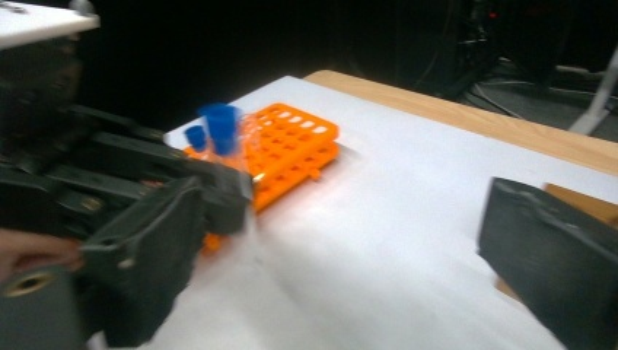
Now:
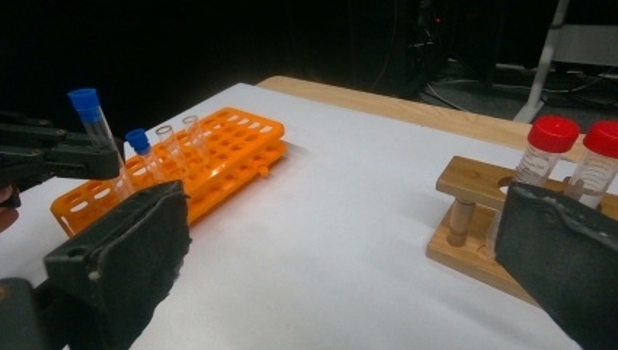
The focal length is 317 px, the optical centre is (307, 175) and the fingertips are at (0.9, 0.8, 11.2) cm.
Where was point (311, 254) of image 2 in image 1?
[364, 270]
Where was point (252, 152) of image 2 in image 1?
[304, 153]
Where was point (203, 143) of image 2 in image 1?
[254, 140]
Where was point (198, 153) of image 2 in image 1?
[250, 150]
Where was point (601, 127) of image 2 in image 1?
out of view
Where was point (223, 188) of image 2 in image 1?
[273, 189]
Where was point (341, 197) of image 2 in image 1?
[397, 209]
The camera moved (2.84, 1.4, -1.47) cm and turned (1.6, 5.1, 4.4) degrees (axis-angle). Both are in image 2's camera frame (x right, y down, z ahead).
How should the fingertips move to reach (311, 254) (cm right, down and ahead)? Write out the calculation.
In image 1: (364, 270)
Lens distortion: small
Without the rotation = (364, 270) rotated by (-1.6, -5.1, -4.4) degrees = (343, 275)
Shift in x = 343 − 311 = 32 px
Pixels from centre = 343 − 307 = 36 px
Depth = (focal length × move right − pixels from centre × move ahead) / shift = (317 × 2.84 − 36 × (-1.47)) / 32 = (900.28 − (-52.92)) / 32 = 953.2 / 32 = 29.8 cm
Right of the camera = (x − centre x) × depth / focal length = (311 − 307) × 29.8 / 317 = 0.4 cm
Down from the camera = (y − centre y) × depth / focal length = (254 − 175) × 29.8 / 317 = 7.4 cm
From the fingertips = (right, down, depth) − fingertips = (0.4, 7.4, 29.8) − (0.9, 0.8, 11.2) = (-0.5, 6.6, 18.6) cm
Would closing now pinch that exact spot? no
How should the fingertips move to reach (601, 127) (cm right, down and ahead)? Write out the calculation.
In image 1: out of view, so can't triangulate
Estimated depth ≈ 16.0 cm
Right of the camera = (x − centre x) × depth / focal length = (601 − 307) × 16.0 / 317 = 14.8 cm
Down from the camera = (y − centre y) × depth / focal length = (127 − 175) × 16.0 / 317 = -2.4 cm
From the fingertips = (right, down, depth) − fingertips = (14.8, -2.4, 16.0) − (0.9, 0.8, 11.2) = (13.9, -3.2, 4.8) cm
Would closing now pinch that exact spot? no
